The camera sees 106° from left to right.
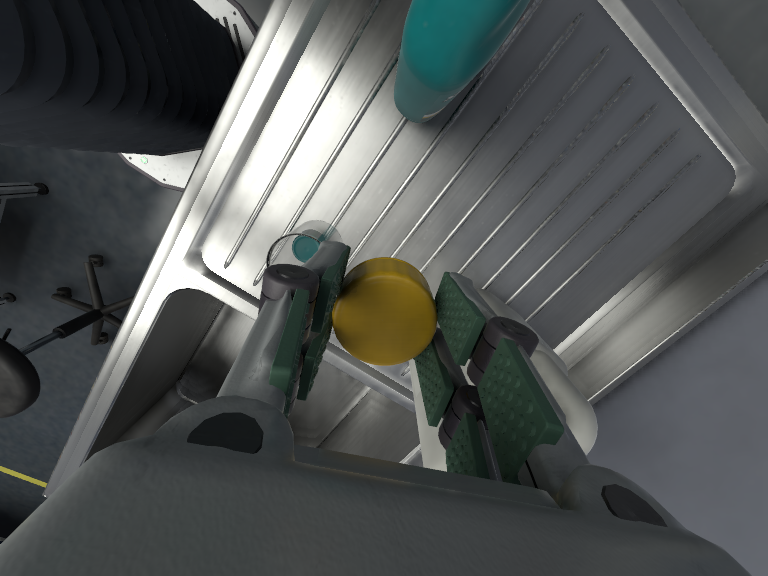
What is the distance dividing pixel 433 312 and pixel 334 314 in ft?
0.140

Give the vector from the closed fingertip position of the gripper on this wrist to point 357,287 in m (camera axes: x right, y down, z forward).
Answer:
(-0.011, -0.016, -0.008)

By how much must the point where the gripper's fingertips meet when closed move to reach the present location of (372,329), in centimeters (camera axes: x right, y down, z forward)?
(-0.5, 0.3, 0.0)

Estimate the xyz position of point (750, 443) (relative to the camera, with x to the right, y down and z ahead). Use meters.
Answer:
(0.359, 0.152, 0.286)

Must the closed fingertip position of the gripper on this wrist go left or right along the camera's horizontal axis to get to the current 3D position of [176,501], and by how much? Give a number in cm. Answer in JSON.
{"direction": "left", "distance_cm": 1.9}

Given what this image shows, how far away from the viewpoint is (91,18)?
406 millimetres

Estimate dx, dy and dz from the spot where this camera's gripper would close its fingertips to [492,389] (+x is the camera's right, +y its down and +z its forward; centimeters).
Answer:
(3.0, 1.3, -4.7)

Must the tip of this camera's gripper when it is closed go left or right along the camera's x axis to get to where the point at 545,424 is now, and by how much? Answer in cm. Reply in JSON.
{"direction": "right", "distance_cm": 3.1}

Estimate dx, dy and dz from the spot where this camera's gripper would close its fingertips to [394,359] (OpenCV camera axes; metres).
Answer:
(0.004, 0.018, 0.006)

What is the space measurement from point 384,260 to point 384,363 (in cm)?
4.8

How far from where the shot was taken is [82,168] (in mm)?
1182

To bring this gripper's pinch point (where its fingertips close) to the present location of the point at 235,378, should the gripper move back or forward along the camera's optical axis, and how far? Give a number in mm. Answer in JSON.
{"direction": "back", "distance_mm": 77}

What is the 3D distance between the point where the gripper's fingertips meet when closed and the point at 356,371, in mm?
365

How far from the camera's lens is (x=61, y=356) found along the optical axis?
1.520m

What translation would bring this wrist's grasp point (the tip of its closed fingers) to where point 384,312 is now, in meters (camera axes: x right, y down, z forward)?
(0.000, -0.005, -0.003)

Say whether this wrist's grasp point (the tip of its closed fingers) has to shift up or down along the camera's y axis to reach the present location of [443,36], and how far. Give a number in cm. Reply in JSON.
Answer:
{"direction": "up", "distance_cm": 15.4}

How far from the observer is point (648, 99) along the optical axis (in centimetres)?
33.7

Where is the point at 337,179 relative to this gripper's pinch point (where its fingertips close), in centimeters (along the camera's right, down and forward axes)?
(-5.9, -15.2, 23.9)

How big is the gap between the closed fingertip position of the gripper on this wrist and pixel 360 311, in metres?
0.012
